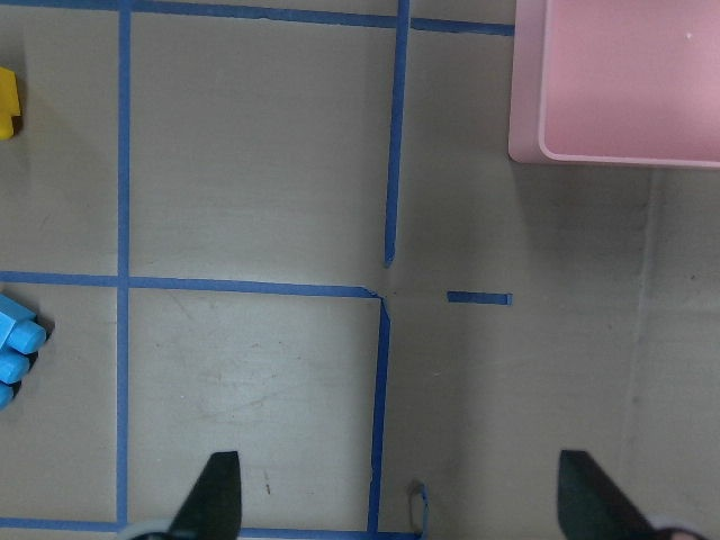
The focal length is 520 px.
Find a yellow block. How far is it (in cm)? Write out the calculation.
Position in the image: (8, 84)
Edges: (10, 71), (10, 137)
Apparent span = 137 - 71 = 66 px
Actual span ≈ 5.7 cm
Distance from the camera = focal length · actual span / apparent span = 520 · 5.7 / 66 = 44.9 cm
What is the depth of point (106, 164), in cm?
46.1
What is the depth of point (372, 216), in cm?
47.2
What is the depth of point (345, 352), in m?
0.486
